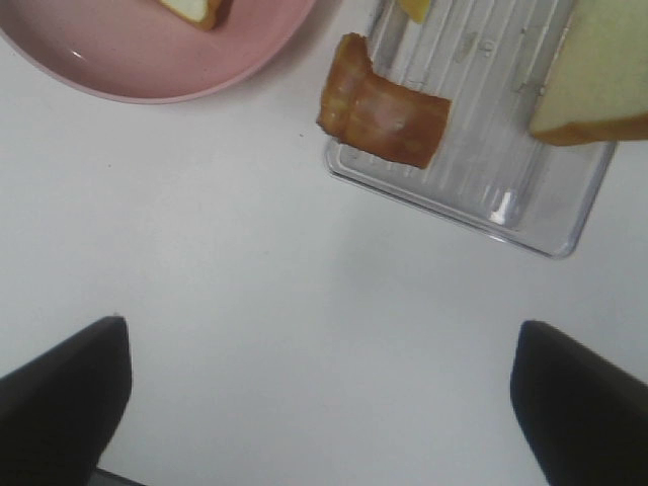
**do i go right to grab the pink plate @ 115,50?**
No.

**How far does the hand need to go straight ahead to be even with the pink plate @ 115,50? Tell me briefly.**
Along the tool axis, the pink plate @ 115,50 sits beyond the tool tip by 0.209m.

